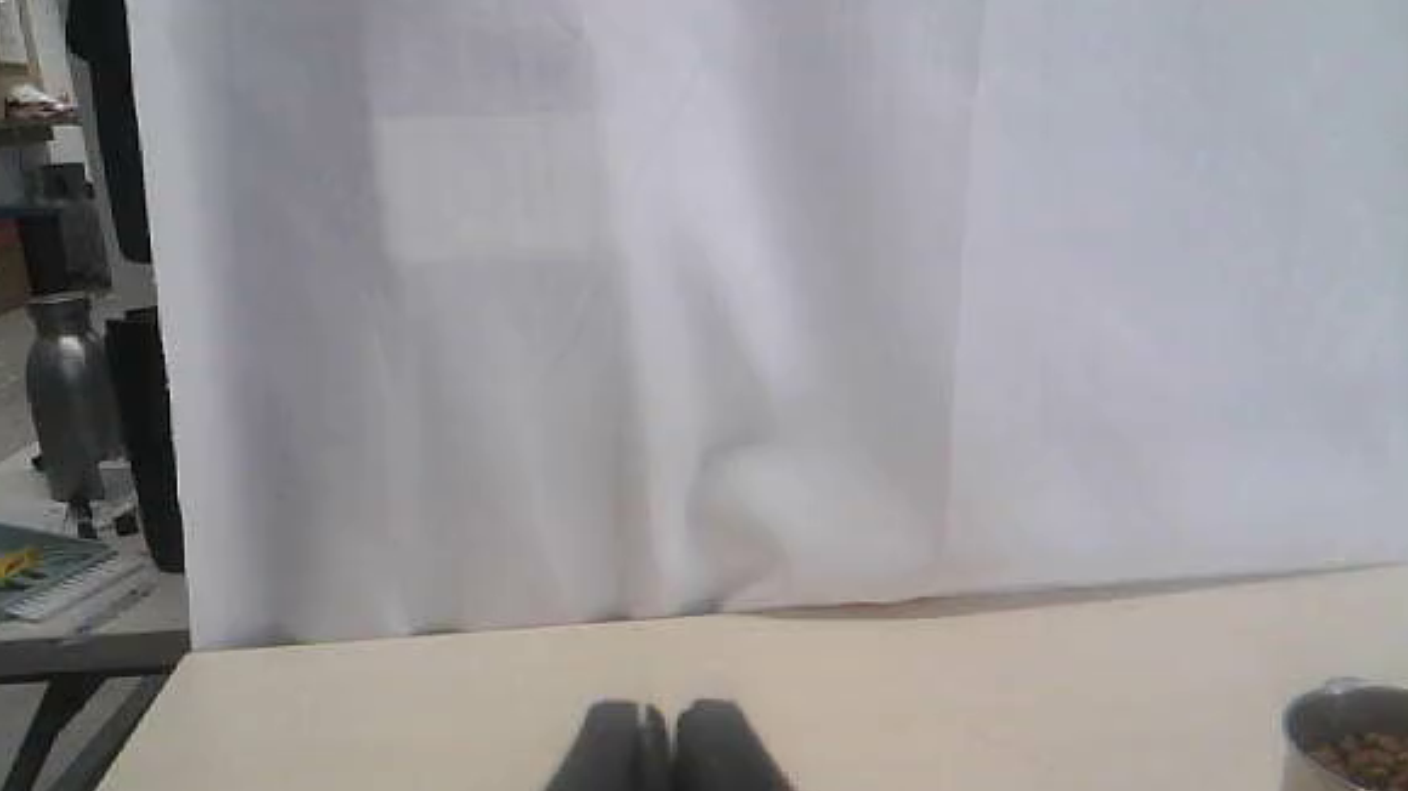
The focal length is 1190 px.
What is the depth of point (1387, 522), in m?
0.736
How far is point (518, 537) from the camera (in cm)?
67.8
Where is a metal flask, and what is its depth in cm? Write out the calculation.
Position in the image: (71, 401)
Edges: (50, 297), (92, 498)
Size in pixels = sqrt((92 - 50)^2 + (498 - 297)^2) = 205 px
Actual size: about 15.4 cm
Depth = focal length * actual size / size in pixels = 1190 * 15.4 / 205 = 89.4 cm
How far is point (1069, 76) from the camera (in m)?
0.627
